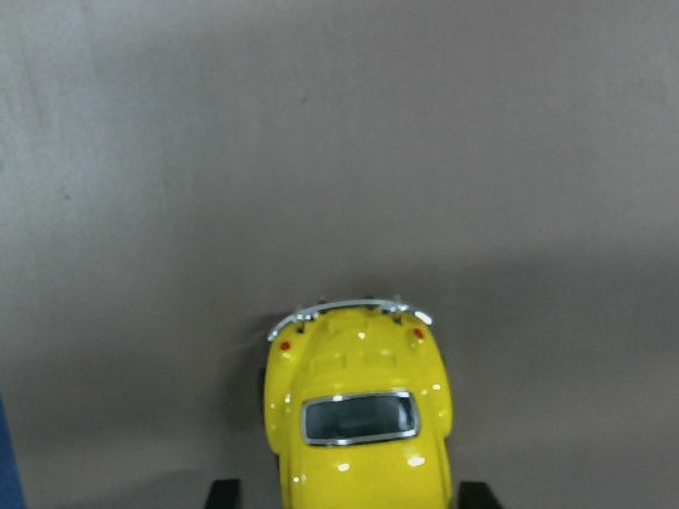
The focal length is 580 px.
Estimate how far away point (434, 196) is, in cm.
15.9
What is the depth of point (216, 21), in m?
0.153
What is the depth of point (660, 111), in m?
0.153
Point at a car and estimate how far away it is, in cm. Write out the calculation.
Pixel: (364, 479)
Edge pixels: (278, 459), (446, 449)
Size in pixels = sqrt((446 - 278)**2 + (459 - 449)**2) = 168 px
Real size ~ 4.1 cm
Distance from the camera = focal length * real size / size in pixels = 580 * 4.1 / 168 = 14.2 cm
